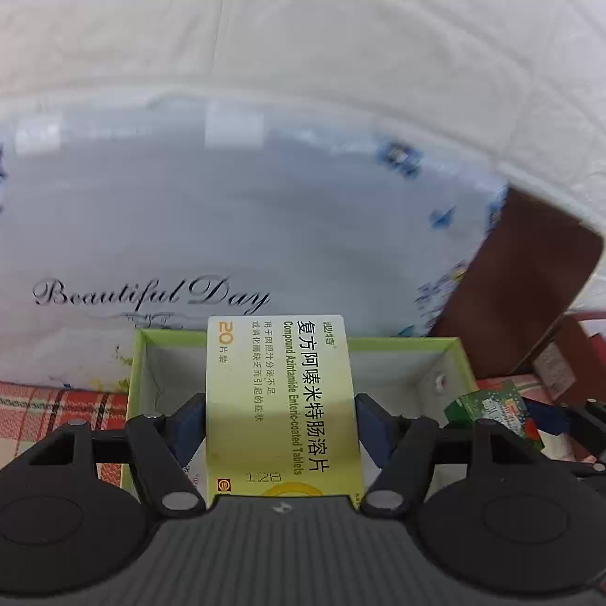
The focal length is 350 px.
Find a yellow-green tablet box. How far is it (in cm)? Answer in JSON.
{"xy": [282, 406], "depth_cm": 13.7}
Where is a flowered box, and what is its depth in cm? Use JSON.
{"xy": [499, 410], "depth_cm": 18.9}
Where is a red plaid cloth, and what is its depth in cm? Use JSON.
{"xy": [7, 420], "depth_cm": 25.1}
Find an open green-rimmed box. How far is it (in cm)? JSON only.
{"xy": [403, 344], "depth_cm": 28.8}
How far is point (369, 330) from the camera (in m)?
0.283
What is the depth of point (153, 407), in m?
0.259
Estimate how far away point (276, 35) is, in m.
0.133
